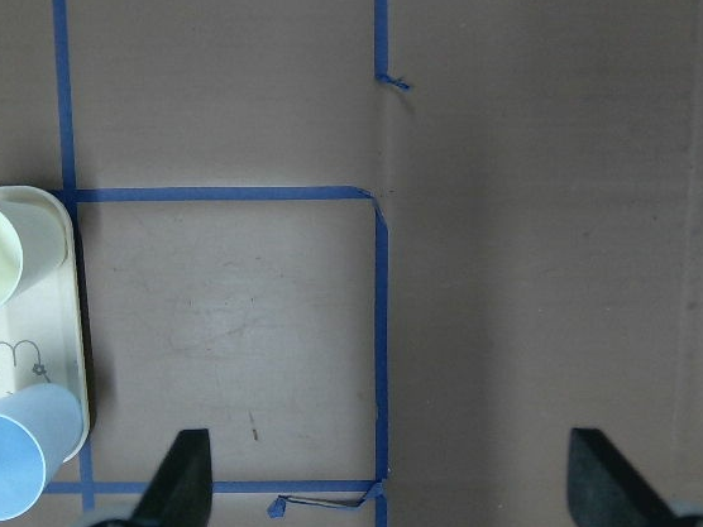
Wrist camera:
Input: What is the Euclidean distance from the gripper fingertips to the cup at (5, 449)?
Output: About 16.3 in from the cup at (5, 449).
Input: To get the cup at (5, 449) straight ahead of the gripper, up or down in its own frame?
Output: Go down.
